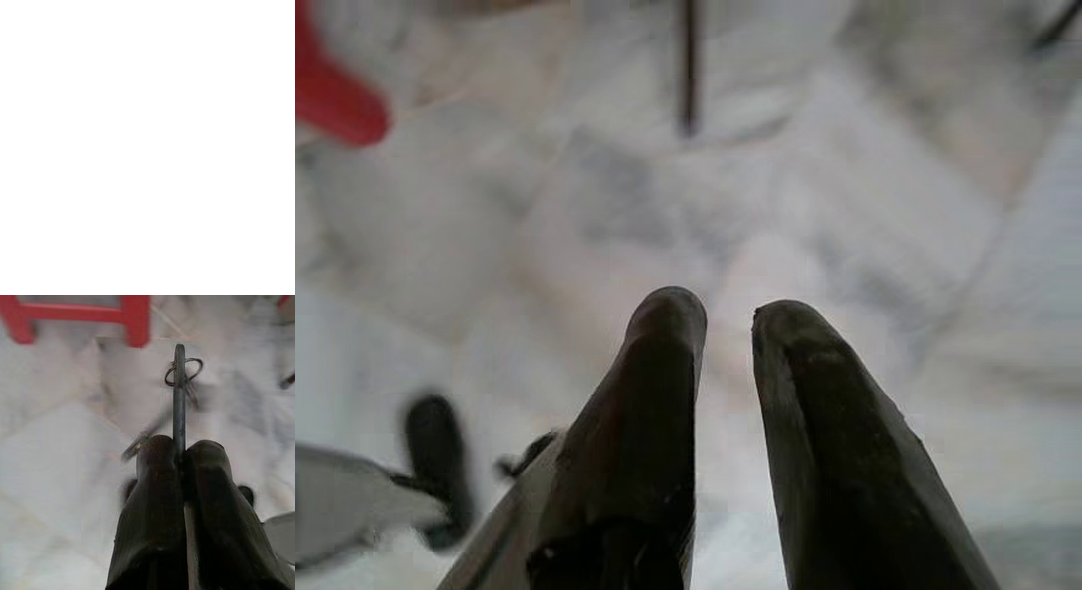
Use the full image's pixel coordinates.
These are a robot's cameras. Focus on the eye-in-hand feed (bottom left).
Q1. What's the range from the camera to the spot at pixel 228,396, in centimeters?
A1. Depth: 67.4 centimeters.

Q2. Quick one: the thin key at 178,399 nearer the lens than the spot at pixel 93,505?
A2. yes

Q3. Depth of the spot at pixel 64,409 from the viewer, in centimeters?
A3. 61.7 centimeters from the camera.

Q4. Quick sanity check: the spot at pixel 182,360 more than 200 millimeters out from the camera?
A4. no

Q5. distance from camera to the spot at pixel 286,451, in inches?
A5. It's 26.3 inches away.

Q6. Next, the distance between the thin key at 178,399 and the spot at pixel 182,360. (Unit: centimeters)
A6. Looks like 2.0 centimeters.

